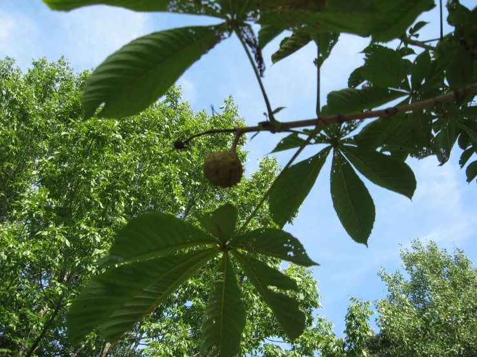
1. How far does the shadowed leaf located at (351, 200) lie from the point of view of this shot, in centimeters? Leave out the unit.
65
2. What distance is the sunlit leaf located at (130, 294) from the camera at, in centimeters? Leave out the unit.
54
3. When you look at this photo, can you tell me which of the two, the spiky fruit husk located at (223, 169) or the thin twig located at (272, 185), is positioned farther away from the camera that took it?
thin twig
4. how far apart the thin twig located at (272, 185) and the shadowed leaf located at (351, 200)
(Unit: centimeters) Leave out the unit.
12
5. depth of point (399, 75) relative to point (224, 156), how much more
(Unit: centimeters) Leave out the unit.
13
